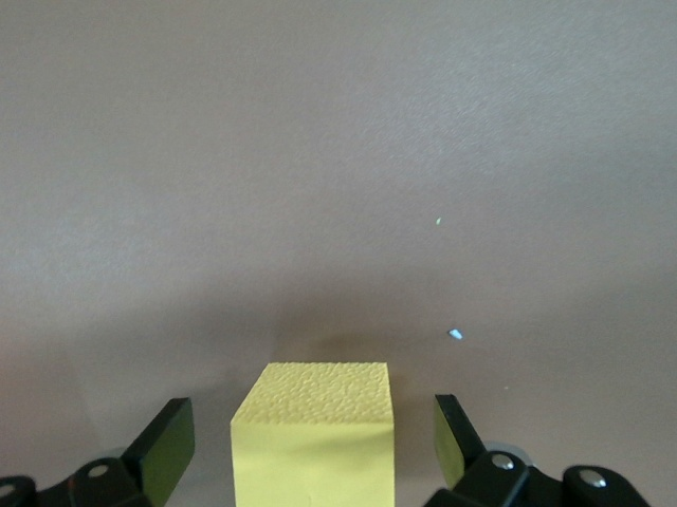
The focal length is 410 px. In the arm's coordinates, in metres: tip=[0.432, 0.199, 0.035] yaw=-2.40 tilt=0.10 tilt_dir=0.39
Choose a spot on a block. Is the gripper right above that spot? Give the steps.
Block: at (313, 425)
Where the gripper would land: (314, 403)
Offset right in the picture: about 0.002 m
Offset up in the picture: about -0.001 m
Picture right, in the arm's axes = (cos(yaw), sin(yaw)) = (cos(-2.40), sin(-2.40)) = (-0.737, -0.675)
Picture up, in the arm's axes = (-sin(yaw), cos(yaw)) = (0.675, -0.737)
Move = offset right * picture right + offset up * picture up = 0.002 * (-0.737, -0.675) + (-0.001) * (0.675, -0.737) = (-0.002, -0.001) m
New position = tip + move = (0.432, 0.199) + (-0.002, -0.001) = (0.430, 0.198) m
Length of the move = sqrt((-0.002)^2 + (-0.001)^2) = 0.002 m
Lined up (within 0.02 m)? 0.002 < 0.02, so yes
